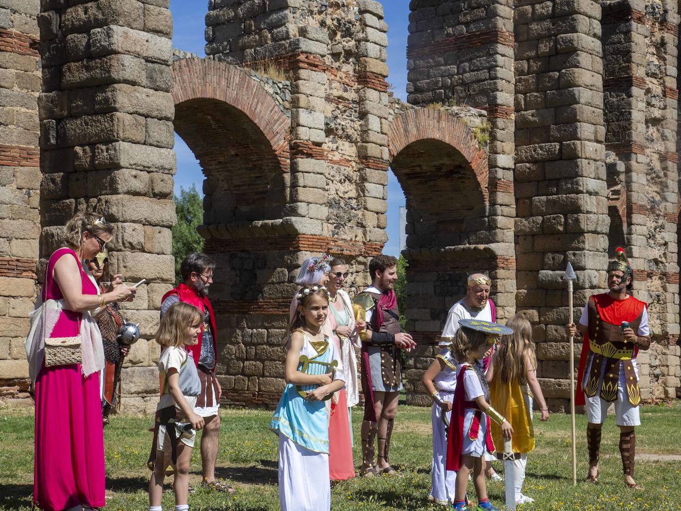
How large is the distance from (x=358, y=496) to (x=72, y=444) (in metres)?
2.36

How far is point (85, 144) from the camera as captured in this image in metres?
9.59

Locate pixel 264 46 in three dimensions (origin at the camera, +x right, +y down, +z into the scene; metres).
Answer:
(-1.12, -3.06, 14.01)

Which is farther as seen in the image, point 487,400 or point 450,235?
point 450,235

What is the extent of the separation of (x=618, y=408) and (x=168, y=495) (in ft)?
12.7

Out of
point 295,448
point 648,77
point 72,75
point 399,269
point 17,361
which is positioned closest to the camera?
point 295,448

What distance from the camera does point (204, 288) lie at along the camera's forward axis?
6634 millimetres

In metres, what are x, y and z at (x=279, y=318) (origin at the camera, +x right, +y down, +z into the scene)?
(-0.88, 0.90, 13.78)

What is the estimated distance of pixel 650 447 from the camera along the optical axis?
11.4 metres

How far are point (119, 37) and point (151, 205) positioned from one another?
5.50 ft

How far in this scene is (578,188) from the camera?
55.4 ft

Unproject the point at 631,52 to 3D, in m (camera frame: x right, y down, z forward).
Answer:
(5.69, -3.97, 18.88)

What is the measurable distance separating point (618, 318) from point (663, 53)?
13297 millimetres

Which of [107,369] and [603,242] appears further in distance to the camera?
[603,242]

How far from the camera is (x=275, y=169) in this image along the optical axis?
44.3 ft

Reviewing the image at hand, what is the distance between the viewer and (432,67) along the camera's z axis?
18.5 metres

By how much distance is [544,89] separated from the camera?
17.5 m

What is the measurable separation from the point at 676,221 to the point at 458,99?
6074 millimetres

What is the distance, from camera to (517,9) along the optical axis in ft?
58.3

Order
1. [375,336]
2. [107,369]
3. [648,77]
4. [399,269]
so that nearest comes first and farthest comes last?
[107,369] < [375,336] < [648,77] < [399,269]

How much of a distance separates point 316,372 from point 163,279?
177 inches

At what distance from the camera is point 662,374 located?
20.4 meters

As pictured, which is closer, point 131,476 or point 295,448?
point 295,448
